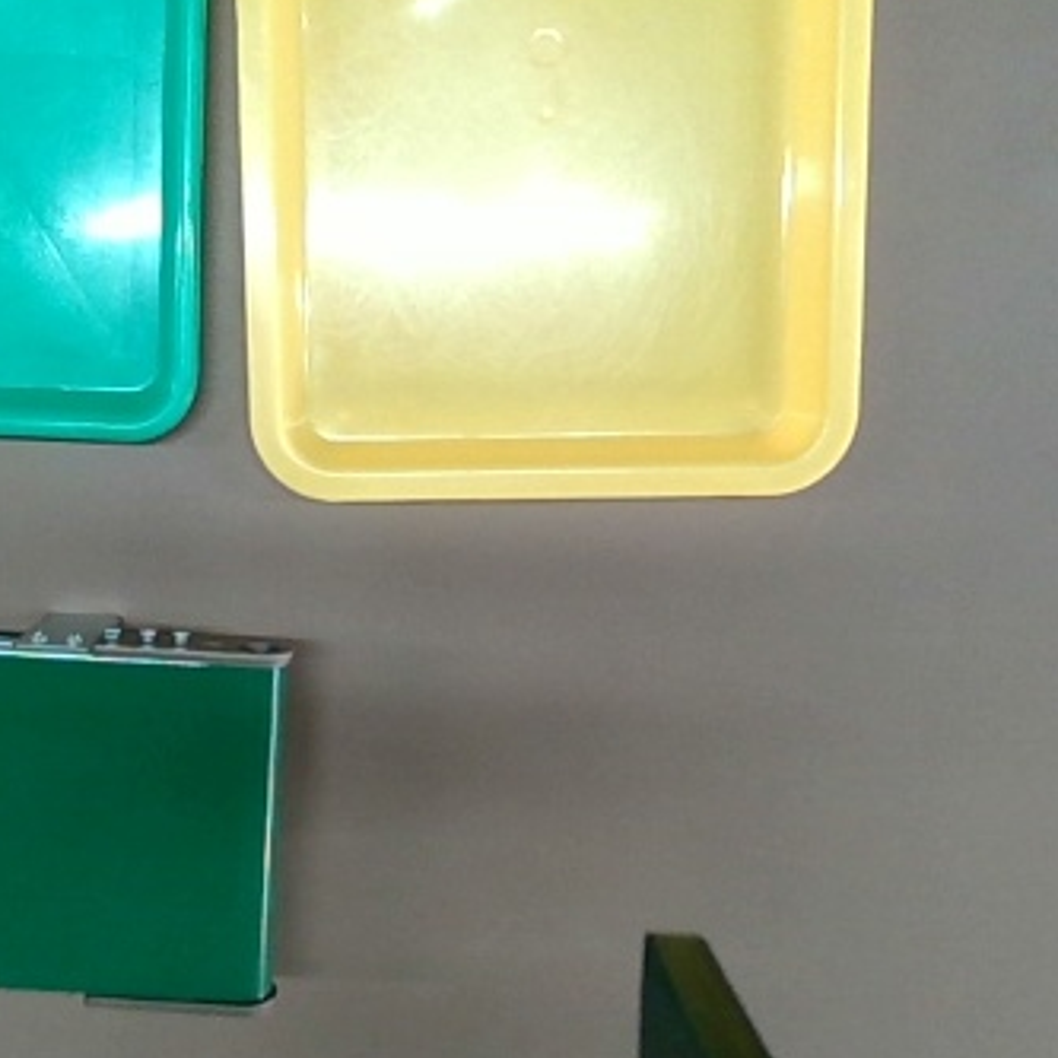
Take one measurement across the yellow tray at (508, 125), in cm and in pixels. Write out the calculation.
Actual size ≈ 26.2 cm
Edge pixels: (243, 125), (862, 125)
Size in pixels = 862 − 243 = 619 px
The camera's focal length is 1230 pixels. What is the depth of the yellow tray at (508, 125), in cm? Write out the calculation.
Depth = focal length × actual size ÷ size in pixels = 1230 × 26.2 ÷ 619 = 52.1 cm
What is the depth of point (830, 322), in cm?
53.0
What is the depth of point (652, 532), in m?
0.57
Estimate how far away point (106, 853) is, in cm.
52.2
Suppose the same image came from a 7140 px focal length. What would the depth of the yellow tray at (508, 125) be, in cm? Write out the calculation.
Depth = focal length × actual size ÷ size in pixels = 7140 × 26.2 ÷ 619 = 302.2 cm
